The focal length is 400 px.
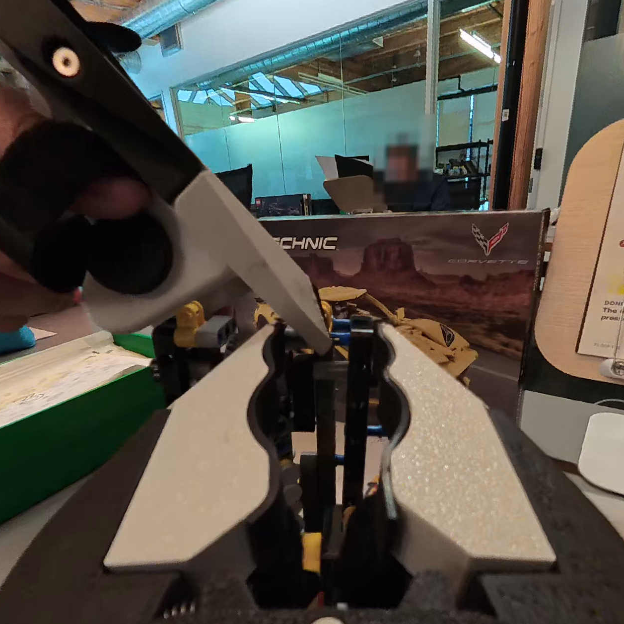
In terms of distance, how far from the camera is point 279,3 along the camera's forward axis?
445.6 cm

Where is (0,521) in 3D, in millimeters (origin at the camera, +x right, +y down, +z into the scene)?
(-312, 216, 394)

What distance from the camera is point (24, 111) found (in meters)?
0.12

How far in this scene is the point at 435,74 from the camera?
3.67m

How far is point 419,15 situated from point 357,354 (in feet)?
14.84

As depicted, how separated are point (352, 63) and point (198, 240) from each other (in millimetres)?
4774

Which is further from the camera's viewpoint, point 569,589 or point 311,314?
point 311,314

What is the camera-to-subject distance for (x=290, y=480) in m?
0.14

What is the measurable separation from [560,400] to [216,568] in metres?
0.60

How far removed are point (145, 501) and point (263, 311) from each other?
0.48 meters

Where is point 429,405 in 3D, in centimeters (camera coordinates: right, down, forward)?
(2.8, 2.3, 9.1)

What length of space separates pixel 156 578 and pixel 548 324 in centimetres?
41.0

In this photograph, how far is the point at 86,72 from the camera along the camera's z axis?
0.362 feet

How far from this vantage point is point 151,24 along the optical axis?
4.51 m

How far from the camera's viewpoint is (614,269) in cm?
35.1

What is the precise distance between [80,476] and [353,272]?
1.294 feet

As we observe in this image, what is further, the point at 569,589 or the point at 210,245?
the point at 210,245

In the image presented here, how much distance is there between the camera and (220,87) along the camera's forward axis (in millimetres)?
5422

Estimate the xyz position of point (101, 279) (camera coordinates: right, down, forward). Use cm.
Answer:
(-6.3, -0.8, 12.7)

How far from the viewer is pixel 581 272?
0.37 m
